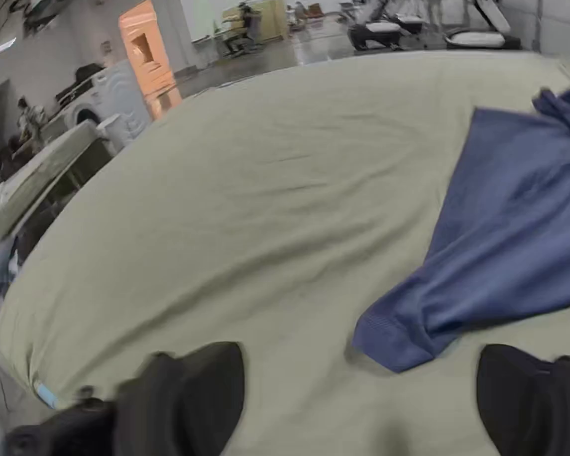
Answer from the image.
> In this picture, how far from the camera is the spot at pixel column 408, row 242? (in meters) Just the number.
0.224
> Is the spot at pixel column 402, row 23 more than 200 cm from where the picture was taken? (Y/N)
Y.
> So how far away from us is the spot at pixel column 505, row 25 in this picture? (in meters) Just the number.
1.564
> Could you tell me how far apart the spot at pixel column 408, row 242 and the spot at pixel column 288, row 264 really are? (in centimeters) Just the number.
10.7
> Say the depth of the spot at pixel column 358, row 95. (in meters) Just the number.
0.544
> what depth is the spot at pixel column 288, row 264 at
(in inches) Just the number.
9.9
